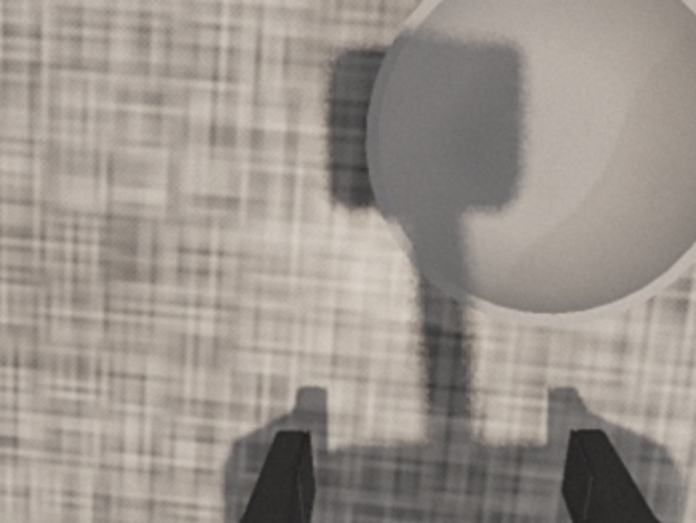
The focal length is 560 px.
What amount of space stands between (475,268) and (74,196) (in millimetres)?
119

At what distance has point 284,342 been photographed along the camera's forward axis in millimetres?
170

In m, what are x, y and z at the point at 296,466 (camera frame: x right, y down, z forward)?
(-0.012, 0.047, 0.131)

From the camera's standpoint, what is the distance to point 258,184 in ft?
0.547

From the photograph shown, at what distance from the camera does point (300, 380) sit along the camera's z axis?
0.561 ft

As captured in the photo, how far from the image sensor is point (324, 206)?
0.165 metres

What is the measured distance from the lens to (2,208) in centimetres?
17.7

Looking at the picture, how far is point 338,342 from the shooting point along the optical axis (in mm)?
168

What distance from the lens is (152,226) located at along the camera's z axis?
0.172 m

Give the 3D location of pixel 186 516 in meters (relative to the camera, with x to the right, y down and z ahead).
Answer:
(-0.050, 0.080, 0.179)

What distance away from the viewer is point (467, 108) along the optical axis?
154 millimetres
